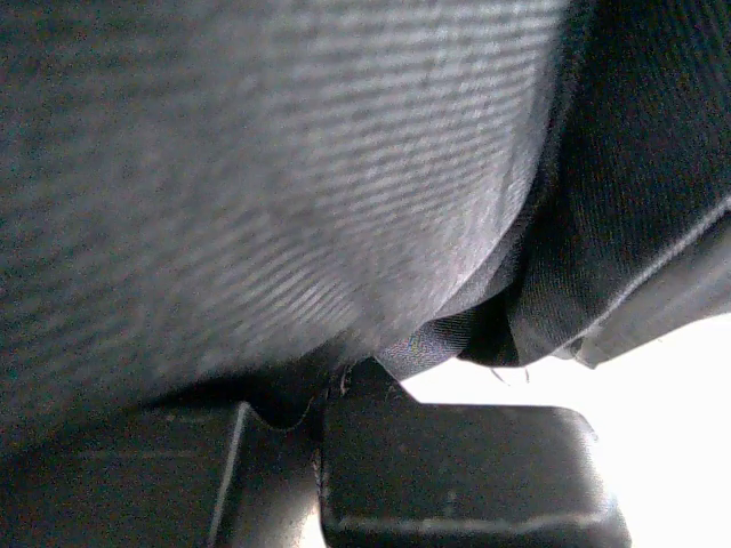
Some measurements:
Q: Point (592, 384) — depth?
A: About 68.3 centimeters.
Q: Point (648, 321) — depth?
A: About 13.5 centimeters.
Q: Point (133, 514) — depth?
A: About 3.0 centimeters.
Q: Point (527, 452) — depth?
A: About 3.2 centimeters.
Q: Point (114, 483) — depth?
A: About 3.1 centimeters.
